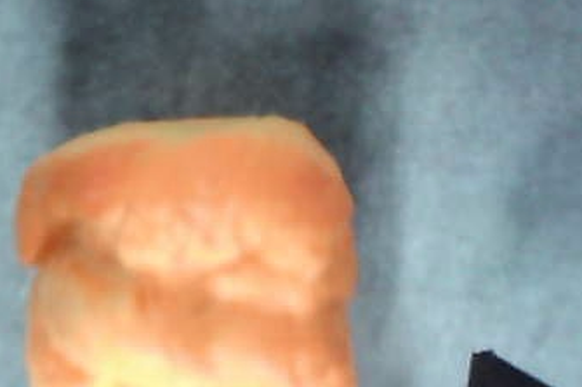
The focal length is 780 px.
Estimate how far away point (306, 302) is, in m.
0.11
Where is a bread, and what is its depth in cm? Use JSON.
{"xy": [190, 245], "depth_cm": 11.0}
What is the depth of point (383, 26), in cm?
14.5
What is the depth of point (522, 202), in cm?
15.1
